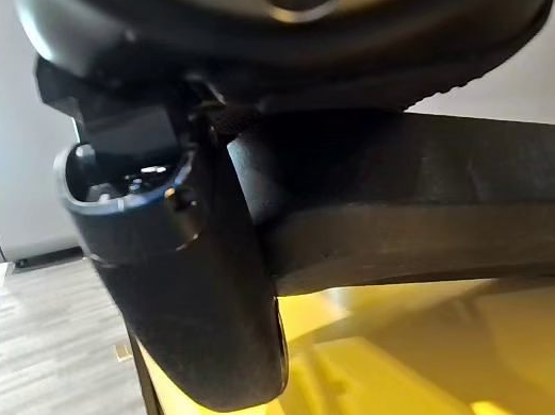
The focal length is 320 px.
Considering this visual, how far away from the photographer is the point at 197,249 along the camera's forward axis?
0.058 metres

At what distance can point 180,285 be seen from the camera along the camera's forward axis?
0.061 meters

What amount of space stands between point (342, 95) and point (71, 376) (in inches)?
53.14

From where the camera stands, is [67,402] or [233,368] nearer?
[233,368]

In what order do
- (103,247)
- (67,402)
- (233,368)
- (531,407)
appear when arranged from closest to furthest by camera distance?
(103,247) < (233,368) < (531,407) < (67,402)

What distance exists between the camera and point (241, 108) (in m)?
0.062

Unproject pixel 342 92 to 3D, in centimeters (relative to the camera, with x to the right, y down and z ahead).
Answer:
(1.2, -2.2, 6.2)

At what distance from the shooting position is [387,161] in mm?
80

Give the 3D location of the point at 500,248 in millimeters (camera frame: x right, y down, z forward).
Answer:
(62, 12, 90)

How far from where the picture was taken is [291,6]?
0.048m

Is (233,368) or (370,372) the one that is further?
(370,372)

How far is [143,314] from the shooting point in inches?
2.55

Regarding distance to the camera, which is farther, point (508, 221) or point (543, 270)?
point (543, 270)

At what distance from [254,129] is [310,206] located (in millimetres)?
26

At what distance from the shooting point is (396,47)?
0.054m

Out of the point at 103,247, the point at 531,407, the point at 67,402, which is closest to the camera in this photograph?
the point at 103,247

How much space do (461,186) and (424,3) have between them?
48 mm

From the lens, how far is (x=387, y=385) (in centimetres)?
12.2

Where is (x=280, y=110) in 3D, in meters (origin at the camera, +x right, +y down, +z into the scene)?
(0.001, -0.019, 0.063)

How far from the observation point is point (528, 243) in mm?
93

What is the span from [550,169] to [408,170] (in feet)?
0.158

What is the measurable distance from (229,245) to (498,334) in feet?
0.435

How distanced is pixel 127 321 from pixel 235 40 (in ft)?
0.194
